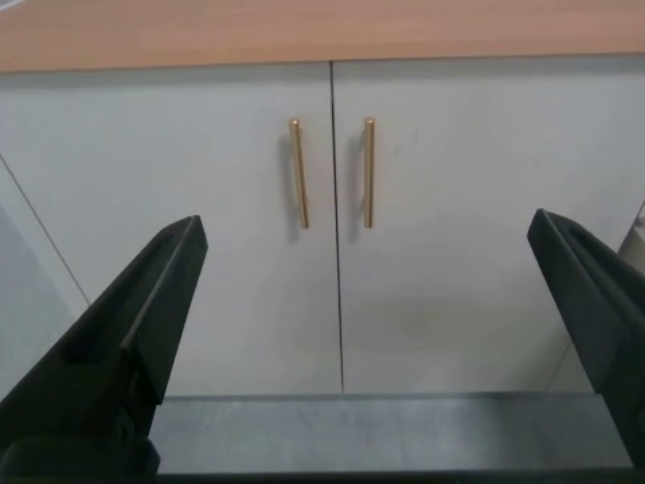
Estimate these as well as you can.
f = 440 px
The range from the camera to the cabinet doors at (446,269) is fifty-six centimetres.
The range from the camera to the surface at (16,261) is fifty-five centimetres.
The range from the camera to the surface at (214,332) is sixty-five centimetres.
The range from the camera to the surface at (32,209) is fifty-one centimetres.
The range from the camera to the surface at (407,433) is eighty-three centimetres.
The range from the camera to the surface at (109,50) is thirty-eight centimetres.
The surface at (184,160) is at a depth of forty-six centimetres.
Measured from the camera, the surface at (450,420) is eighty-four centimetres away.
